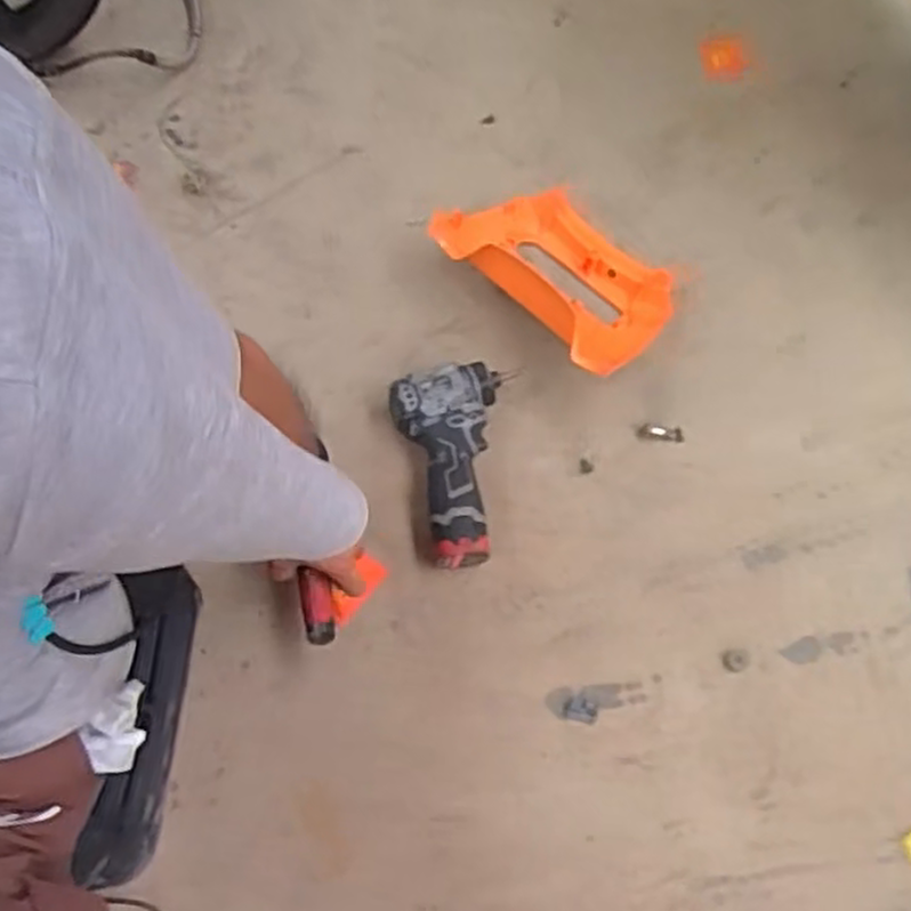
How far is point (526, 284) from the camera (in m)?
0.871
